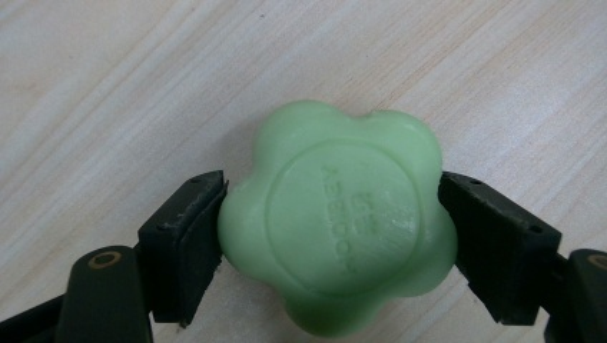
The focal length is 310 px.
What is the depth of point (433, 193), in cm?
7.5
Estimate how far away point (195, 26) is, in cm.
11.2
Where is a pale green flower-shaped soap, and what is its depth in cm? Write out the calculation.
Position in the image: (338, 230)
Opposite edges: (219, 218), (448, 218)
Size in the image = 448 − 219 = 229 px
Physical size ≈ 5.6 cm
Depth = focal length × physical size / size in the image = 310 × 5.6 / 229 = 7.6 cm
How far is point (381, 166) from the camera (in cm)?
7.1
